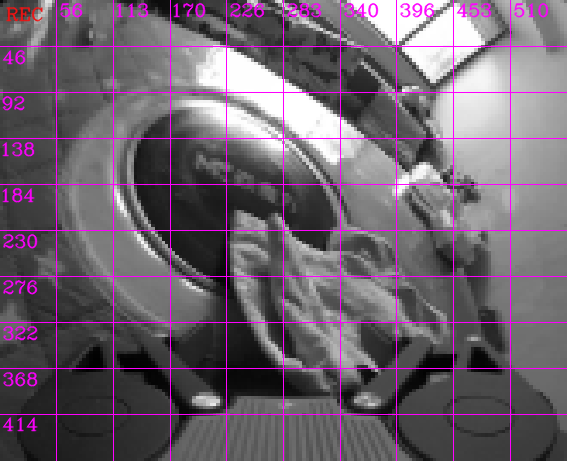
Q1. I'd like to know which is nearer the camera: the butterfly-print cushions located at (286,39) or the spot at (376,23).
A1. The butterfly-print cushions located at (286,39).

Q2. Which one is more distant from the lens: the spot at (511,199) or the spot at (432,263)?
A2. The spot at (511,199).

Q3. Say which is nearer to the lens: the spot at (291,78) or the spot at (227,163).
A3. The spot at (227,163).

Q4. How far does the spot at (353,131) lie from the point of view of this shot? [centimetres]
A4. 56.4 cm.

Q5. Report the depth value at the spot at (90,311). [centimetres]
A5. 12.1 cm.

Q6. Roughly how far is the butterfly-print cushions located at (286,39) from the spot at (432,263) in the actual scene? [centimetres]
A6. 165.7 cm.

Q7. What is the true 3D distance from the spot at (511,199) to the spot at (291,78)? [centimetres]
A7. 177.8 cm.

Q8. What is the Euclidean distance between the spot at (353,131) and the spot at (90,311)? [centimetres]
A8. 57.2 cm.

